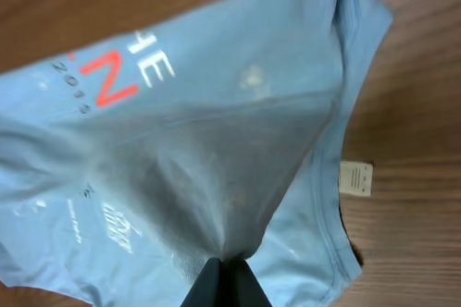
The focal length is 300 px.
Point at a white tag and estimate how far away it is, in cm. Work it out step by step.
Location: (355, 171)
Endpoints: (354, 194), (357, 162)
Span in the image = √((357 - 354)² + (194 - 162)²) = 32 px
Actual span ≈ 2.6 cm
Depth = focal length · actual span / span in the image = 300 · 2.6 / 32 = 24.4 cm
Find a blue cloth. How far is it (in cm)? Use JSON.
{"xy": [56, 216], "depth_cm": 40.2}
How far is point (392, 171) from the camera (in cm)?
21.8
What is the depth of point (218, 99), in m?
0.25
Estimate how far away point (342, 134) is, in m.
0.22
